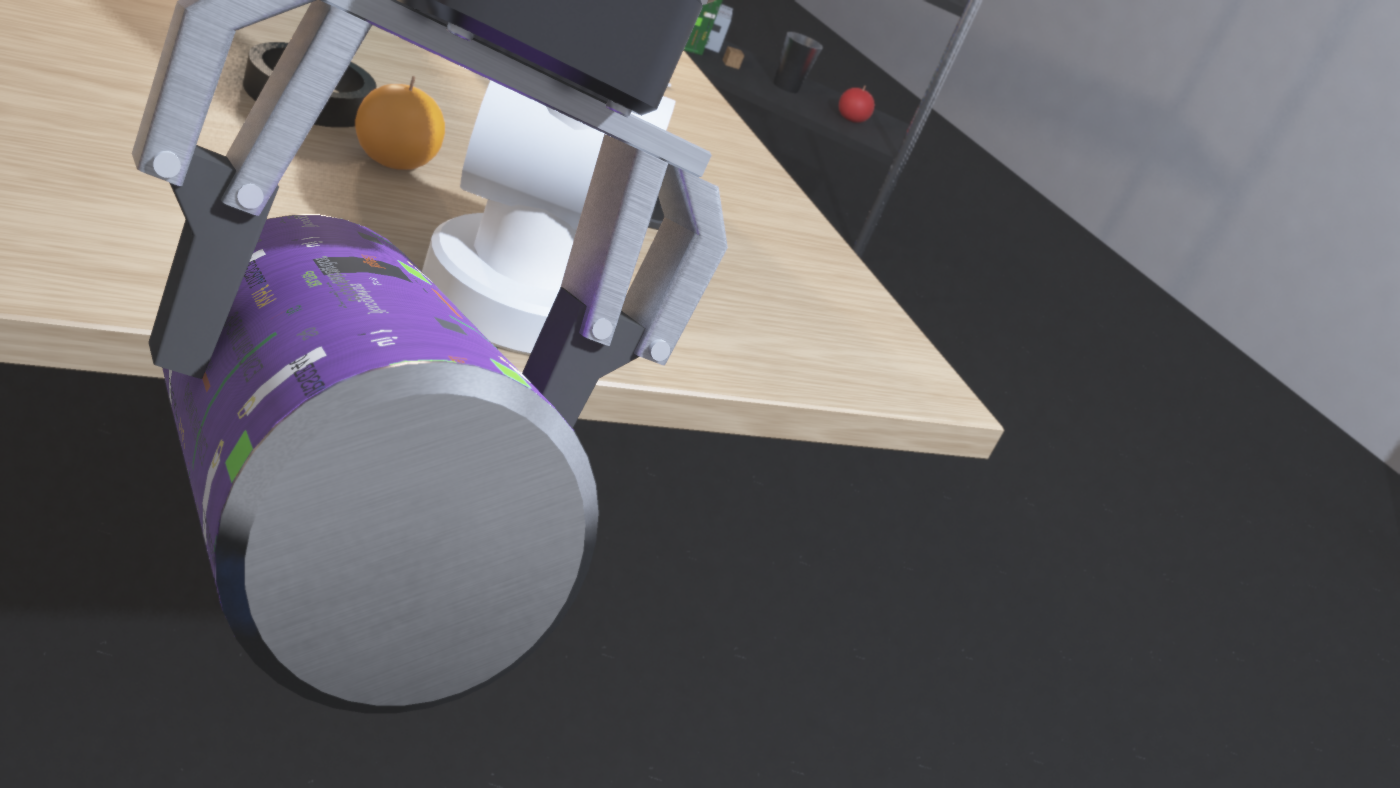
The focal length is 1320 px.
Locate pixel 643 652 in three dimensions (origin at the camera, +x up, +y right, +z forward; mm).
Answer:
(-306, -67, 1560)

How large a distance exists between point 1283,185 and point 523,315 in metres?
2.923

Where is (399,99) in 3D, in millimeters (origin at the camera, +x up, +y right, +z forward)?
(207, -211, 926)

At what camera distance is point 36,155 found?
0.795 metres

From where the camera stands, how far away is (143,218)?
0.779m

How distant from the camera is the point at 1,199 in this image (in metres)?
0.742

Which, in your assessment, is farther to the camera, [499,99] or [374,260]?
[499,99]

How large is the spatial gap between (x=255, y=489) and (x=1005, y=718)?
63.69 inches

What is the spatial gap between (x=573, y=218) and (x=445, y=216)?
17.9cm

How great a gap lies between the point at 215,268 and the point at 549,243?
55.1cm

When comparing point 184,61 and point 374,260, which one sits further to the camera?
point 374,260

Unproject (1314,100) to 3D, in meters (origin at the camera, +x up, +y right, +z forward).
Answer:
(0.705, 1.476, 3.170)

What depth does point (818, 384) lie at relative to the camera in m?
0.914

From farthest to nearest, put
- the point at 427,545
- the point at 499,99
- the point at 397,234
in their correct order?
1. the point at 397,234
2. the point at 499,99
3. the point at 427,545

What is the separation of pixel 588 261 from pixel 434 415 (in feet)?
0.253

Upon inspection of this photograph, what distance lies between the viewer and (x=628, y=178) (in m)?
0.272

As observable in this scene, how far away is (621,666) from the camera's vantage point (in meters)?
1.527

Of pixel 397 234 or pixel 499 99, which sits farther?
pixel 397 234

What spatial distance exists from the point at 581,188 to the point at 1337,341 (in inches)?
111.11

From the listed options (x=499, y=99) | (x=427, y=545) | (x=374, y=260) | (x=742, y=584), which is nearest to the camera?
(x=427, y=545)

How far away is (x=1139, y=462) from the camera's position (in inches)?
99.32

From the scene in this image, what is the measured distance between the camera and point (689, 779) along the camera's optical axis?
4.647 ft

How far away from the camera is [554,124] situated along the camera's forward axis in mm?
750
